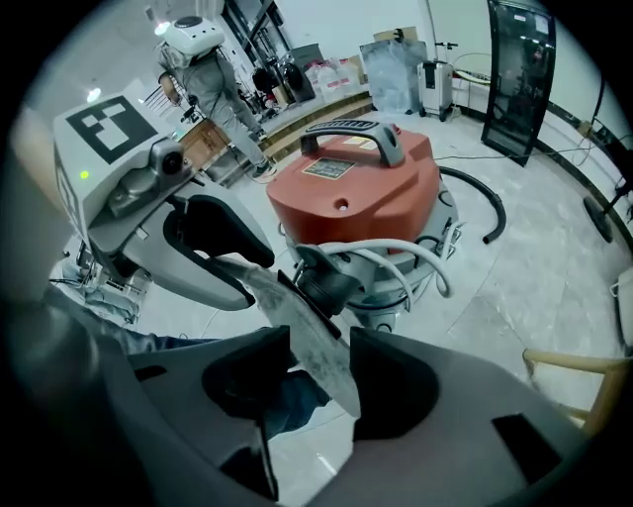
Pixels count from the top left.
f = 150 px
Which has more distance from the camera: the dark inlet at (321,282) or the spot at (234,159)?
I'd go with the spot at (234,159).

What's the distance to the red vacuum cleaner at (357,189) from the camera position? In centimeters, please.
Depth: 13.1 cm.

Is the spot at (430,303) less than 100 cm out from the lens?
Yep

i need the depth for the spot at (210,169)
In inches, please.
56.0 in.

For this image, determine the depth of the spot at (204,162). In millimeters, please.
Its depth is about 1110 mm.

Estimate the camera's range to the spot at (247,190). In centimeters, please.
I'd estimate 124.0 cm.

